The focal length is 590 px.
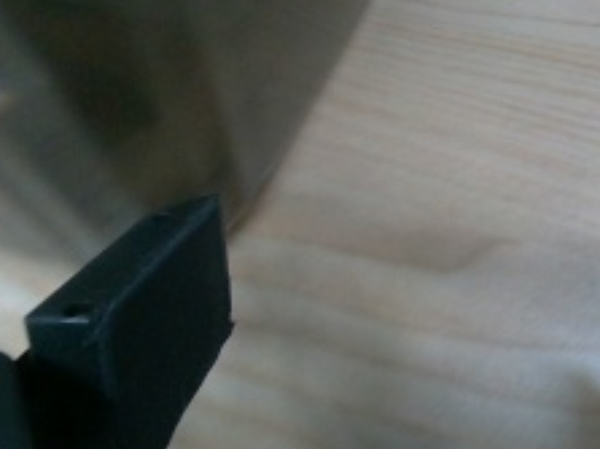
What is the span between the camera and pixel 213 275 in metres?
0.089

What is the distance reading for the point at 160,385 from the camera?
0.246 ft

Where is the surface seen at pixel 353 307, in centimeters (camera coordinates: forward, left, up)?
(12.5, -1.2, -1.8)

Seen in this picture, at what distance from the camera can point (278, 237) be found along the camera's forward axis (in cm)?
13.6

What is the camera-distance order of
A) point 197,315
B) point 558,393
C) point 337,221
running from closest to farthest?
point 197,315, point 558,393, point 337,221

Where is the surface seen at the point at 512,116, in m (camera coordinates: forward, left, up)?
(0.147, -0.056, 0.028)

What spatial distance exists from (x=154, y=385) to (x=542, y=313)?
0.081m

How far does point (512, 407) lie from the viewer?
0.357 ft

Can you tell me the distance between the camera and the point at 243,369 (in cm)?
12.1

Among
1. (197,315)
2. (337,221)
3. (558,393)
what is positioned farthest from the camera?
(337,221)

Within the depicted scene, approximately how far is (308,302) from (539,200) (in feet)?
0.195

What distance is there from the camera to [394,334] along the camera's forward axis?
12.0 centimetres

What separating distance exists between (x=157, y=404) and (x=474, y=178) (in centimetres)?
9.3

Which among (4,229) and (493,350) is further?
(4,229)

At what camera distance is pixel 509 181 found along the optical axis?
136 millimetres

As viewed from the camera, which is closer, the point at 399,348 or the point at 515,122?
the point at 399,348

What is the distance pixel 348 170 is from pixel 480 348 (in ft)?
0.176

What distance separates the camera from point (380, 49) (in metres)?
0.166

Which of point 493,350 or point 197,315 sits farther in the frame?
point 493,350

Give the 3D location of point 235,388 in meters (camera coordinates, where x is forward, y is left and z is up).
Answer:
(0.119, 0.012, -0.032)

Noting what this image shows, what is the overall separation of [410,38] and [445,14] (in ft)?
0.051

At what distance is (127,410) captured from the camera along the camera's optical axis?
6.8 centimetres
